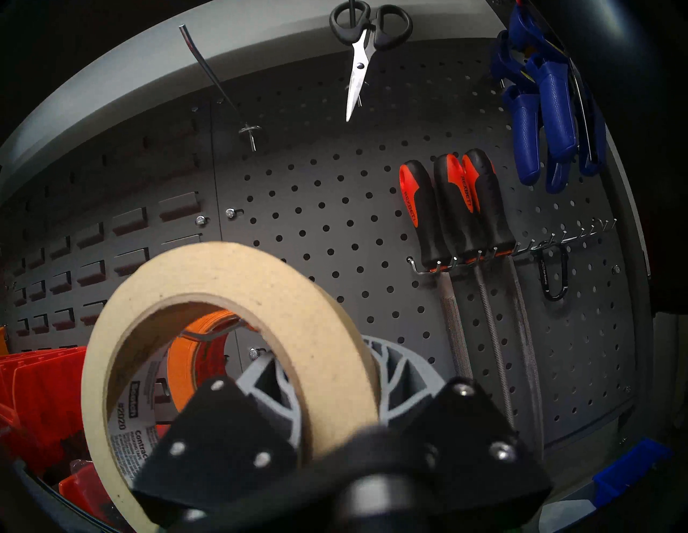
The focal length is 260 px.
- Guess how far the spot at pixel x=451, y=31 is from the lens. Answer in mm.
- 404 millimetres
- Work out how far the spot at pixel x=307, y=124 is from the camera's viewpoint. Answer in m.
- 0.284 metres
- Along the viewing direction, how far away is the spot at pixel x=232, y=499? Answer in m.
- 0.041 metres
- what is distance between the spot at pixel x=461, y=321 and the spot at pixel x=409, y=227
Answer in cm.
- 10.6 centimetres
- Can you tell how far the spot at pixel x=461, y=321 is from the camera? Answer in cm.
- 24.9 centimetres
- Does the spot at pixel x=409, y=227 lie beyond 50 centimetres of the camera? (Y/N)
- N
